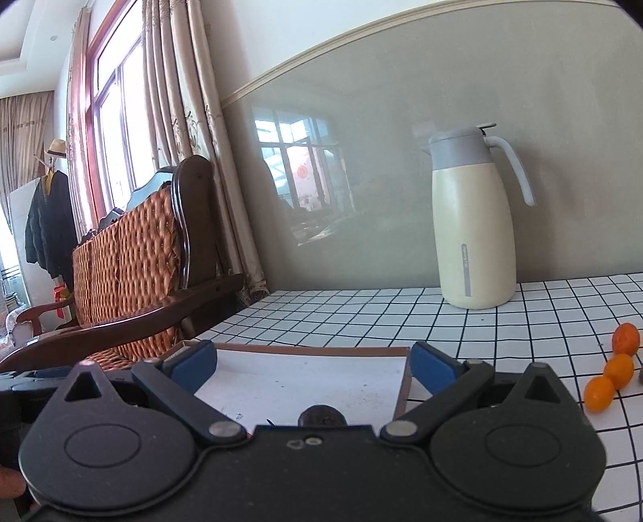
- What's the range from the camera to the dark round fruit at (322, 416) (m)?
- 0.231 m
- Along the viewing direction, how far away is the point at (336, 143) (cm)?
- 60.9 cm
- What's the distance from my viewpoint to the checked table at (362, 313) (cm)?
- 51.3 cm
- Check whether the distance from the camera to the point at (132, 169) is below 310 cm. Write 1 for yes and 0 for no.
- 1
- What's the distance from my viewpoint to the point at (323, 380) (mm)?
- 327 mm
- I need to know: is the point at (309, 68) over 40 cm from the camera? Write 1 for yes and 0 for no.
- 1
